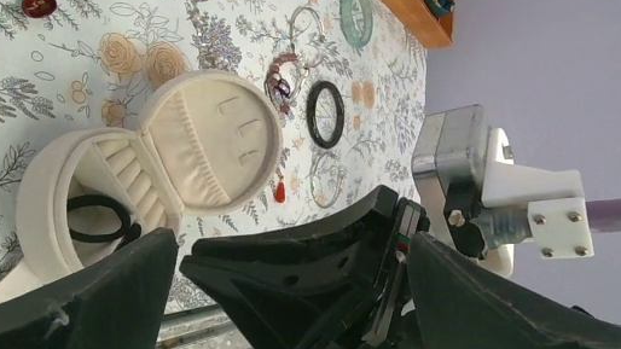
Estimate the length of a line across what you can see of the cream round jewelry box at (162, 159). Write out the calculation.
True size ≈ 17.4 cm
Edges: (15, 218), (277, 114)
Apparent size = √((277 − 15)² + (218 − 114)²) = 282 px
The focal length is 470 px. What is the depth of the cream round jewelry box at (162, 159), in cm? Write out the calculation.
Depth = focal length × true size ÷ apparent size = 470 × 17.4 ÷ 282 = 29.0 cm
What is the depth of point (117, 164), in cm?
28.1
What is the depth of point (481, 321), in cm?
9.1
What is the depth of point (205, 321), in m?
0.388
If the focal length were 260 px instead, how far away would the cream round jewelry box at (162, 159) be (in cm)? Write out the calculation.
Depth = focal length × true size ÷ apparent size = 260 × 17.4 ÷ 282 = 16.0 cm
